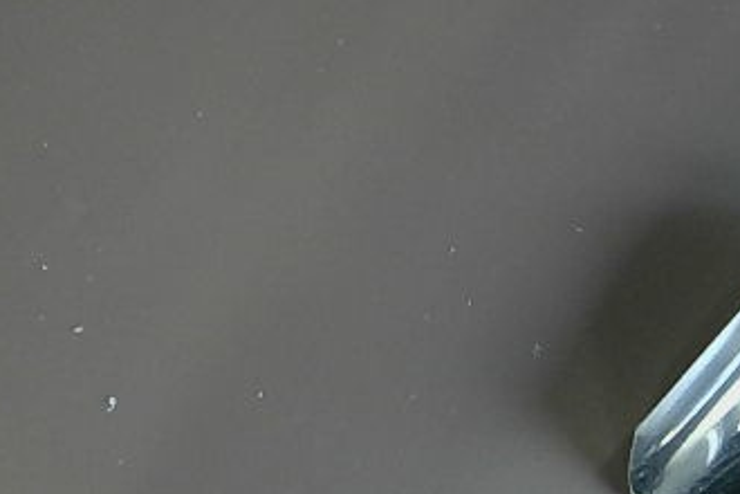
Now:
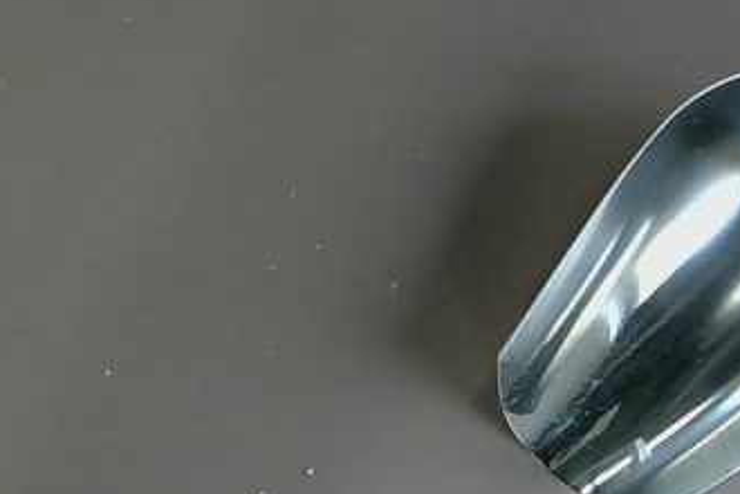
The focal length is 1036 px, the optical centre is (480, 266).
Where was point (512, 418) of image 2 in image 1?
[636, 493]
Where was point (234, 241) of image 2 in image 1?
[393, 288]
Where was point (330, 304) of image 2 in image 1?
[475, 359]
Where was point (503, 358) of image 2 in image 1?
[637, 435]
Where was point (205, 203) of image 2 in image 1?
[370, 248]
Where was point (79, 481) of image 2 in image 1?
out of view
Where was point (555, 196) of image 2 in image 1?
[698, 285]
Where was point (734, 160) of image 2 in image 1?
out of view
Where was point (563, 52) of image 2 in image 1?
[722, 151]
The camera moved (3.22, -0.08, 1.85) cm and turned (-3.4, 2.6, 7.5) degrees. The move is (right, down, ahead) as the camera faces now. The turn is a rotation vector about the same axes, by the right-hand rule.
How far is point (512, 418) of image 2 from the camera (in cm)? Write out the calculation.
In image 1: (636, 493)
Lens distortion: small
Corrected for the turn = (636, 493) rotated by (3.4, -2.6, -7.5) degrees = (611, 409)
Disparity in x = 611 - 512 = 99 px
Pixels from centre = 611 - 480 = 131 px
Depth = (focal length × move right - pixels from centre × move ahead) / disparity = (1036 × 3.22 - 131 × 1.85) / 99 = (3335.92 - 242.35) / 99 = 3093.57 / 99 = 31.2 cm
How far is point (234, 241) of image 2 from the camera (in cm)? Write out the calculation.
In image 1: (393, 288)
Lens distortion: small
Corrected for the turn = (393, 288) rotated by (3.4, -2.6, -7.5) degrees = (345, 241)
Disparity in x = 345 - 234 = 111 px
Pixels from centre = 345 - 480 = -135 px
Depth = (focal length × move right - pixels from centre × move ahead) / disparity = (1036 × 3.22 - (-135) × 1.85) / 111 = (3335.92 - (-249.75)) / 111 = 3585.67 / 111 = 32.3 cm
